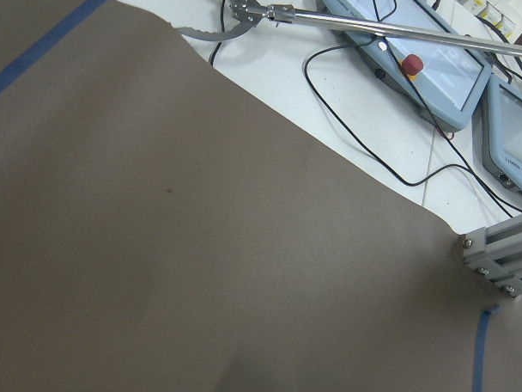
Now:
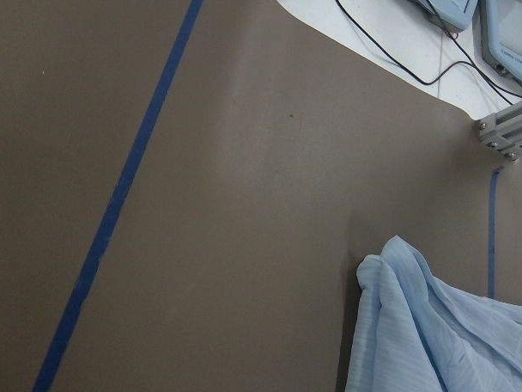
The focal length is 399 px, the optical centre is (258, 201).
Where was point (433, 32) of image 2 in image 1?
[422, 127]
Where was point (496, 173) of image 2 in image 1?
[487, 313]
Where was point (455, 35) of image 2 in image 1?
[450, 135]
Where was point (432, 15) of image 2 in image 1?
[422, 109]
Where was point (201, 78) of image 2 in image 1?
[32, 119]
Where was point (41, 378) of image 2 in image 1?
out of view
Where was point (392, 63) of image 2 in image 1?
[368, 154]
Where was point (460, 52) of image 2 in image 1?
[455, 154]
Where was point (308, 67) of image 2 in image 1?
[218, 131]
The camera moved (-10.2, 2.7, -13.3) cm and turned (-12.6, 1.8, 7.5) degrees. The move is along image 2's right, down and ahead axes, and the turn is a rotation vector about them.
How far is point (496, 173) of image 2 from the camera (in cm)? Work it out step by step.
Match in image 1: (487, 313)
Lens distortion: small
Without the rotation = (487, 313) rotated by (12.6, -1.8, -7.5) degrees = (471, 193)
Parallax in x = 471 − 496 = -25 px
Pixels from centre = 471 − 258 = 213 px
Depth = (focal length × move right − pixels from centre × move ahead) / parallax = (399 × (-10.2) − 213 × (-13.3)) / (-25) = (-4069.8 − (-2832.9)) / (-25) = -1236.9 / (-25) = 49.5 cm
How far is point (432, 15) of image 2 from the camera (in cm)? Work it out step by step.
Match in image 1: (422, 109)
Lens distortion: small
Without the rotation = (422, 109) rotated by (12.6, -1.8, -7.5) degrees = (401, -10)
Parallax in x = 401 − 432 = -31 px
Pixels from centre = 401 − 258 = 143 px
Depth = (focal length × move right − pixels from centre × move ahead) / parallax = (399 × (-10.2) − 143 × (-13.3)) / (-31) = (-4069.8 − (-1901.9)) / (-31) = -2167.9 / (-31) = 69.9 cm
